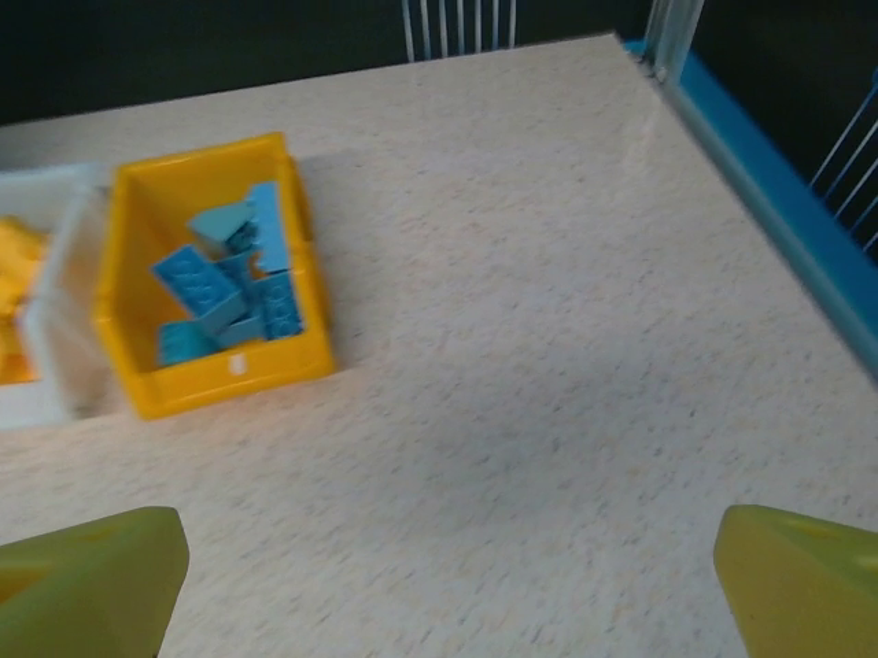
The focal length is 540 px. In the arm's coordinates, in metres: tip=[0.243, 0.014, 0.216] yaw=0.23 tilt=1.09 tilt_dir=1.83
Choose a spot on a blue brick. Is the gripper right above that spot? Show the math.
Blue brick: at (214, 302)
Spot straight below the gripper: (475, 654)
Error right in the picture ≈ -0.157 m
Error up in the picture ≈ 0.191 m
Picture right, in the arm's axes = (cos(yaw), sin(yaw)) = (cos(0.23), sin(0.23)) = (0.974, 0.228)
Picture up, in the arm's axes = (-sin(yaw), cos(yaw)) = (-0.228, 0.974)
Move = error right * picture right + error up * picture up = -0.157 * (0.974, 0.228) + 0.191 * (-0.228, 0.974) = (-0.196, 0.150) m
Goal = tip + move = (0.243, 0.014) + (-0.196, 0.150) = (0.047, 0.164) m
Length of the move = sqrt((-0.196)^2 + 0.150^2) = 0.247 m
Lined up (within 0.02 m)? 0.247 >= 0.02, so no
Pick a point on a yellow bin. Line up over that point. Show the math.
Yellow bin: at (159, 192)
Spot straight below the gripper: (475, 654)
Error right in the picture ≈ -0.215 m
Error up in the picture ≈ 0.283 m
Picture right, in the arm's axes = (cos(yaw), sin(yaw)) = (cos(0.23), sin(0.23)) = (0.974, 0.228)
Picture up, in the arm's axes = (-sin(yaw), cos(yaw)) = (-0.228, 0.974)
Move = error right * picture right + error up * picture up = -0.215 * (0.974, 0.228) + 0.283 * (-0.228, 0.974) = (-0.274, 0.227) m
Goal = tip + move = (0.243, 0.014) + (-0.274, 0.227) = (-0.031, 0.241) m
Length of the move = sqrt((-0.274)^2 + 0.227^2) = 0.356 m
Already lined up (within 0.02 m)? 0.356 >= 0.02, so no
